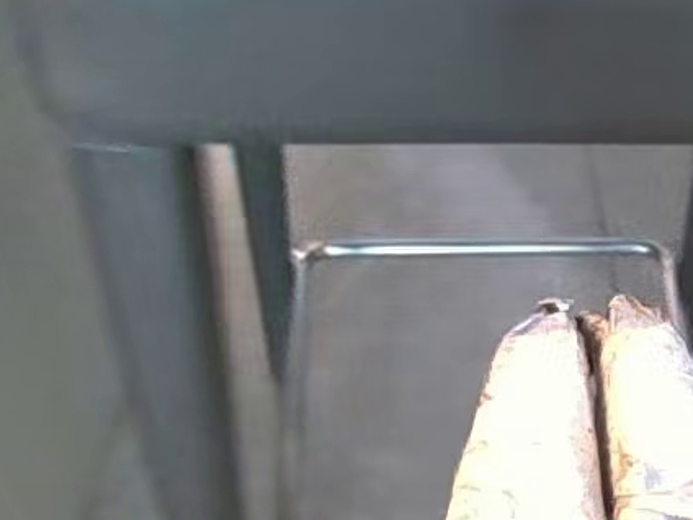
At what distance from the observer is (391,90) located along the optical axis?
1.264ft

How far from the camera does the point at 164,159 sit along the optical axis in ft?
1.38

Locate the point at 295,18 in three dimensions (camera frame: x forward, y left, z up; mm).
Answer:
(371, 15, 79)

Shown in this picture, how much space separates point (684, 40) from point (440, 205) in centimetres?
91.3

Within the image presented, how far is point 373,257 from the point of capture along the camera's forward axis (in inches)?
46.89

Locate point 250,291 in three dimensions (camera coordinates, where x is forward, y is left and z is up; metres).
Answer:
(1.173, 0.098, -0.037)

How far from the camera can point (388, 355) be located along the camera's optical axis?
1.07 meters

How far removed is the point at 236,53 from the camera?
381 millimetres

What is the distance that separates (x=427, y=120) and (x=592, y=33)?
0.07 m

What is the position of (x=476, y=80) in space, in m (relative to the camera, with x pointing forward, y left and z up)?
(0.381, -0.047, 0.062)

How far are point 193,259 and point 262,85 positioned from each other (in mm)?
94

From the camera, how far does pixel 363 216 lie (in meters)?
1.27

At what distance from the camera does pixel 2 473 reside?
2.516 ft

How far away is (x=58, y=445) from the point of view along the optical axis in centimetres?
87.8

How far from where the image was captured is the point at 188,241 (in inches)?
17.61

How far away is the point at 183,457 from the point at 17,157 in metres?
0.39
